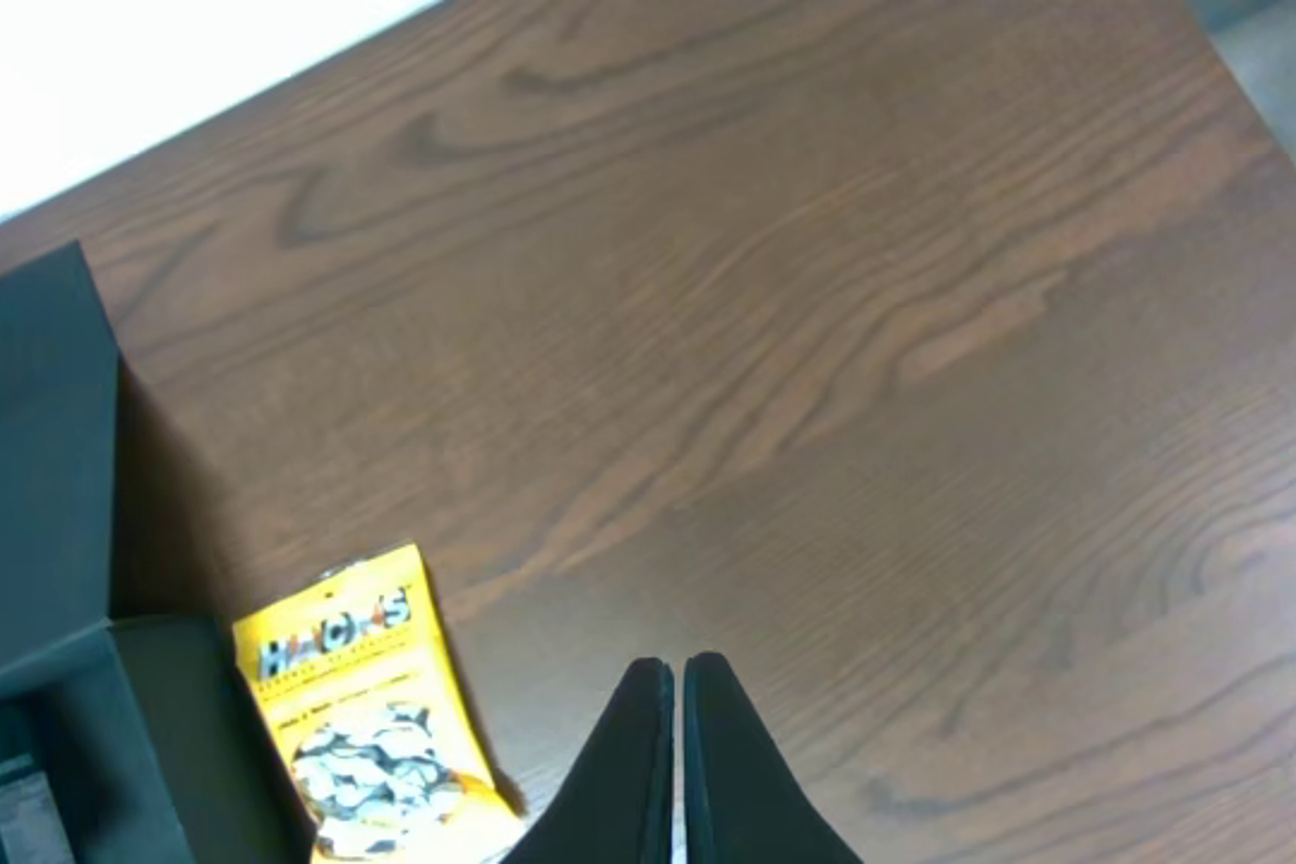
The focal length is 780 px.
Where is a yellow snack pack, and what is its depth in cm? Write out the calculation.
Position in the image: (342, 649)
Edges: (282, 760), (458, 696)
Span in the image = sqrt((458 - 282)**2 + (760 - 696)**2) = 187 px
Real span ~ 9.5 cm
Depth = focal length * real span / span in the image = 780 * 9.5 / 187 = 39.6 cm
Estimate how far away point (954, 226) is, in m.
0.462
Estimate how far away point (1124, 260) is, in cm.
45.7
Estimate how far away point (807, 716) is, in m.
0.429
